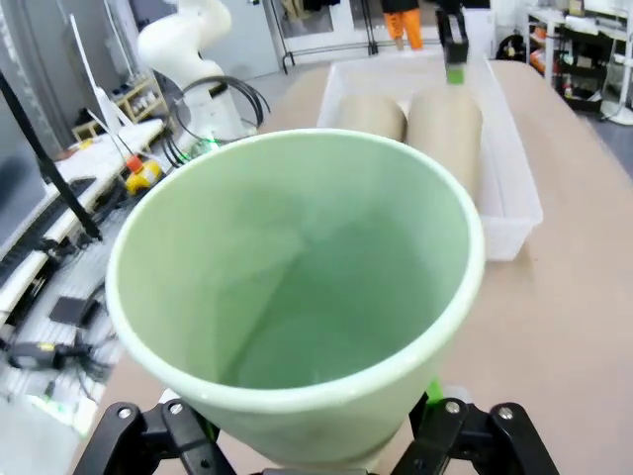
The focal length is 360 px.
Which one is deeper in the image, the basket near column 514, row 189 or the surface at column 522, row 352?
My answer is the basket near column 514, row 189.
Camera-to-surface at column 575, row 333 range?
9.8 inches from the camera.
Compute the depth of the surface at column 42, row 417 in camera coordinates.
Depth: 14.1 inches.
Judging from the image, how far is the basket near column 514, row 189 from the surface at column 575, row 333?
About 5.9 inches, straight-line.
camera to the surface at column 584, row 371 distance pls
Somewhere near 8.8 inches.
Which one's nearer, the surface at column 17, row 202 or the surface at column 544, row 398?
The surface at column 544, row 398, by the look of it.
